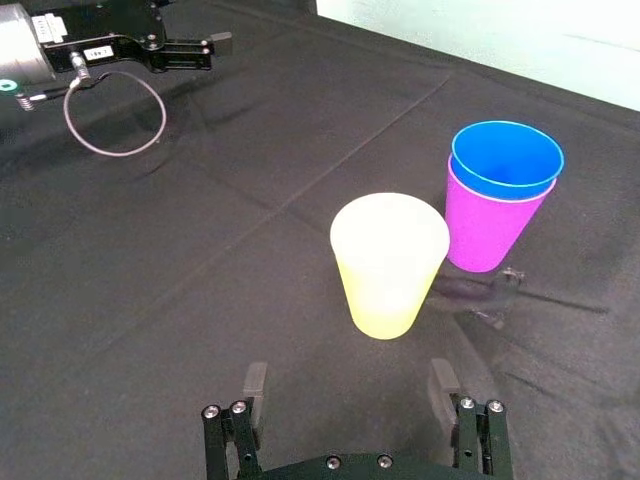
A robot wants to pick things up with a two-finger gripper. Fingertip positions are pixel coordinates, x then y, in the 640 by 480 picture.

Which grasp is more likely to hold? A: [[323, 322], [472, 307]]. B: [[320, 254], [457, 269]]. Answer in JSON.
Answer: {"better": "B", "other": "slips"}

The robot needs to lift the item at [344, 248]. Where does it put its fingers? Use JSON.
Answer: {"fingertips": [[317, 258], [459, 272]]}

